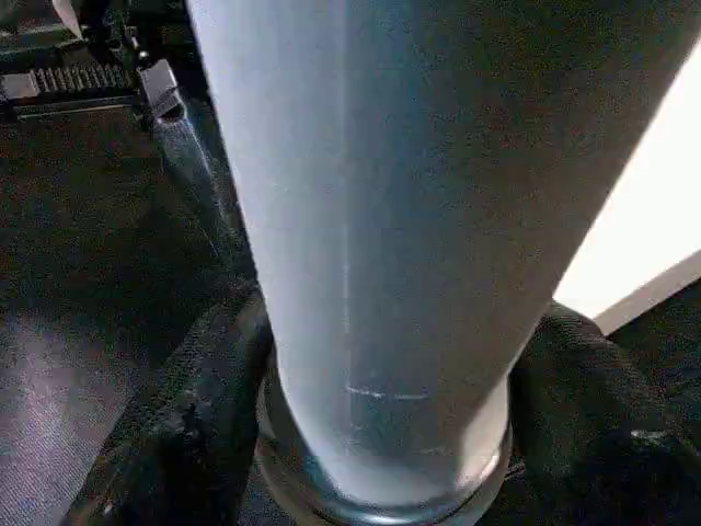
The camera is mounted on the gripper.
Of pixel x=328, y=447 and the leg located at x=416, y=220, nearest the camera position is the leg located at x=416, y=220.
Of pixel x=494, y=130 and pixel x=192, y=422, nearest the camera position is pixel x=494, y=130.
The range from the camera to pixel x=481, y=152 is four centimetres.
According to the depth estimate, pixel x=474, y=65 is three centimetres from the camera.
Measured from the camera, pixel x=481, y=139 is four centimetres away.
